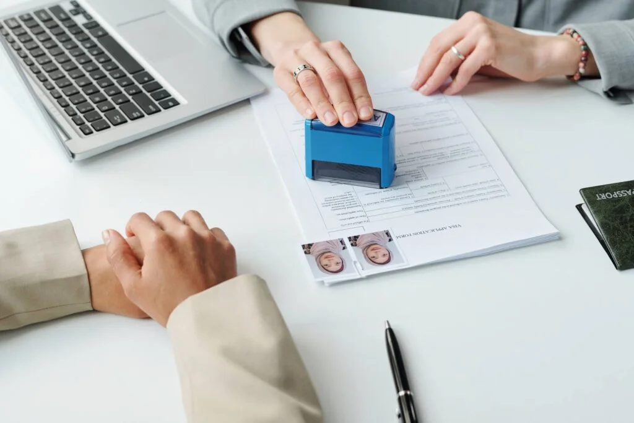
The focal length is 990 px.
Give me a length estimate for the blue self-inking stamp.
3.0 inches end to end.
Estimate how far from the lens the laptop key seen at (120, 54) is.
Somewhere near 38.8 inches.
